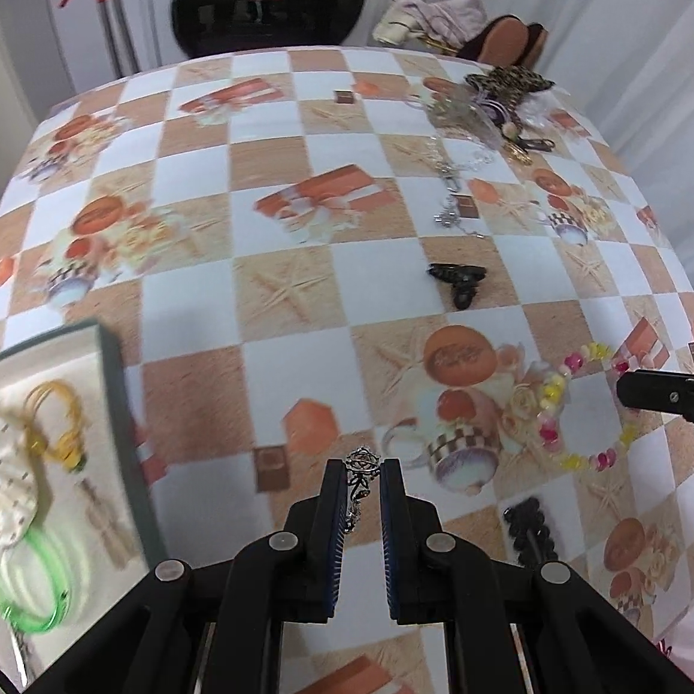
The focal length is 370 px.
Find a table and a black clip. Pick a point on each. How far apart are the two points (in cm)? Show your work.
Table: pixel (295, 320), depth ≈ 22.1 cm
Black clip: pixel (457, 281), depth ≈ 23.2 cm
Difference across the image ≈ 10.6 cm
Depth difference = 23.2 - 22.1 = 1.1 cm
Distance = √(difference across the image² + depth difference²) = √(10.6² + 1.1²) = 10.7 cm
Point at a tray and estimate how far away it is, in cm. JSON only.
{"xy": [112, 386], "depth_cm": 17.1}
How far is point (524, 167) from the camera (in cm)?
31.1
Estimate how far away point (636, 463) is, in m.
0.236
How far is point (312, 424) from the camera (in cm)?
20.5
